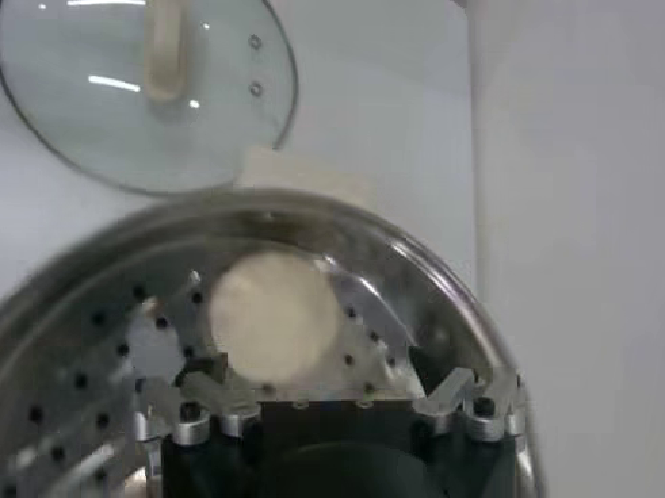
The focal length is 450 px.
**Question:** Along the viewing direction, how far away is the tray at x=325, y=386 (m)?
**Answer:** approx. 0.277m

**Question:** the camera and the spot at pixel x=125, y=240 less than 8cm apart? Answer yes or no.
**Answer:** no

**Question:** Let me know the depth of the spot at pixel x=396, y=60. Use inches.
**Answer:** approx. 22.6in

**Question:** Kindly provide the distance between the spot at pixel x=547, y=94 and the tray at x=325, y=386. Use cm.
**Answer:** approx. 43.2cm

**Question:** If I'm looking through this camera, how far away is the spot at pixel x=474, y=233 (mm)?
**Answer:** approx. 568mm

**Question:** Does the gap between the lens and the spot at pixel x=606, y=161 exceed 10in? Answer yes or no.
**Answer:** yes

